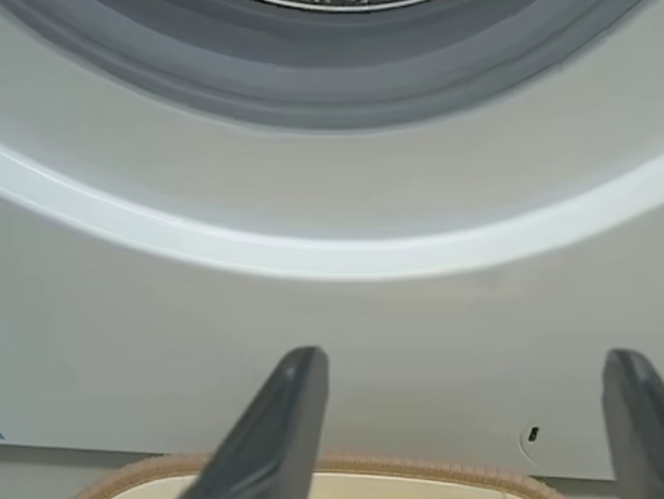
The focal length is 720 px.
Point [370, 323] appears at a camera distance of 38.8 cm.
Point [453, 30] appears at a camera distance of 28.8 cm.
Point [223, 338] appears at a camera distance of 41.4 cm.
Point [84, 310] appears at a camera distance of 41.1 cm.
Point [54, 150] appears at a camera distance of 35.4 cm.
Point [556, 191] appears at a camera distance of 32.4 cm.
